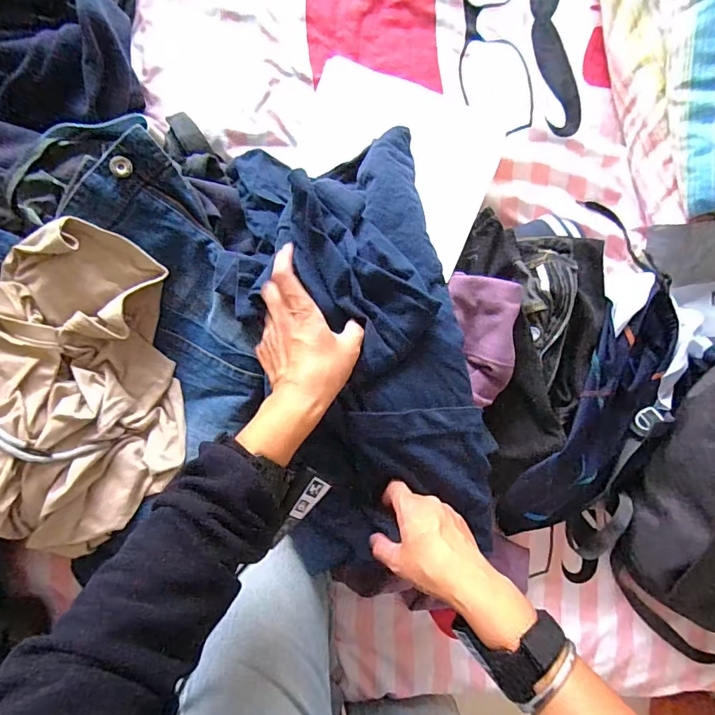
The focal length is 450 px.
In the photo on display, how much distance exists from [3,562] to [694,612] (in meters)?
0.776

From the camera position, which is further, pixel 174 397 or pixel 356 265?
pixel 174 397

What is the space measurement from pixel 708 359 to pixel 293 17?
64.8cm

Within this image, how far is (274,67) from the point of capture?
1.816 feet

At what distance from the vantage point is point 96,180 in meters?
0.427

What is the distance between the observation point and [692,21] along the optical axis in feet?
1.611

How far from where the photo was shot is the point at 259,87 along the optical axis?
552mm

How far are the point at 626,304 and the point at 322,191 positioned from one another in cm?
36.0

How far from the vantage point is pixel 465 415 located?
424 mm

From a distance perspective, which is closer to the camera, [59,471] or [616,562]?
[59,471]

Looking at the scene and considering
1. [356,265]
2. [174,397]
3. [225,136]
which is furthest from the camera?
[225,136]

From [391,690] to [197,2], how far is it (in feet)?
2.852

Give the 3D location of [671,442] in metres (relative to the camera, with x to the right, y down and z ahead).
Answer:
(0.353, 0.096, 0.508)

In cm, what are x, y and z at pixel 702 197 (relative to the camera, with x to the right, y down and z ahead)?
(38.5, -17.8, 50.4)

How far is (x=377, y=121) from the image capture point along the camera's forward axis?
1.854ft

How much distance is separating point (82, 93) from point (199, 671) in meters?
0.564

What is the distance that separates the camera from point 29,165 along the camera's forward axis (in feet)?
1.432

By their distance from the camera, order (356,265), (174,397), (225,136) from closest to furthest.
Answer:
(356,265), (174,397), (225,136)

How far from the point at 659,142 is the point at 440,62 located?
283mm

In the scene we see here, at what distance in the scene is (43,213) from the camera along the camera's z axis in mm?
448

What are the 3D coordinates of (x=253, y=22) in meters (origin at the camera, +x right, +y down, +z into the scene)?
(-0.127, -0.410, 0.551)

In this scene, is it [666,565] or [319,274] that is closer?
[319,274]

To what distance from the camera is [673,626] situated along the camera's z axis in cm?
59.1
